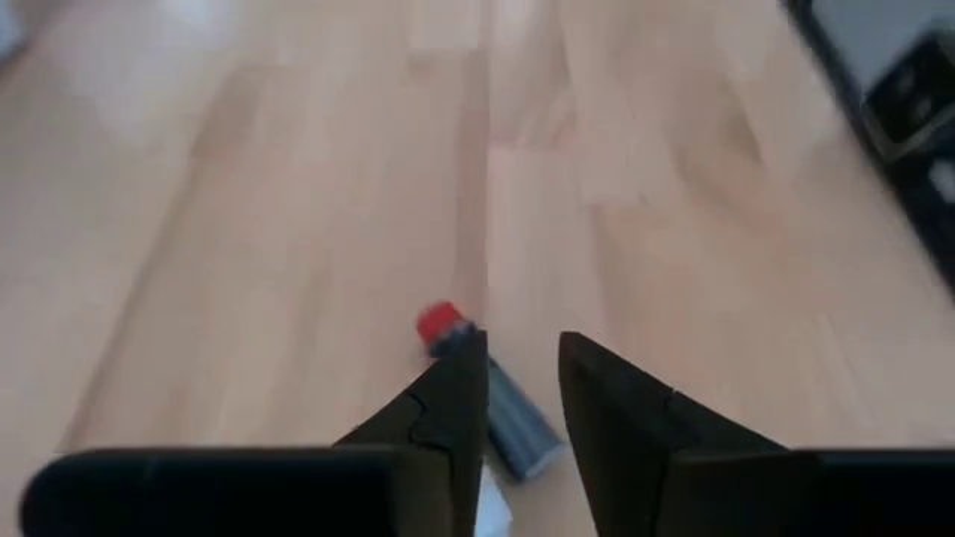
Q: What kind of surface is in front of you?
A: A light wooden surface
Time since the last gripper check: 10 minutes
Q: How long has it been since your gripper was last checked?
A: 10 minutes
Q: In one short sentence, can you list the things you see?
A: I see a dark cylindrical object with a red end, a small whitish item partly hidden by my black gripper fingers, and a dark object at the right edge, all against light wood.
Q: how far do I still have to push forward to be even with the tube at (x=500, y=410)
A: 3.7 cm
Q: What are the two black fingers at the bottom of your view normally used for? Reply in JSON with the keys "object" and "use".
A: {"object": "gripper fingers", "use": "grasping and holding objects"}
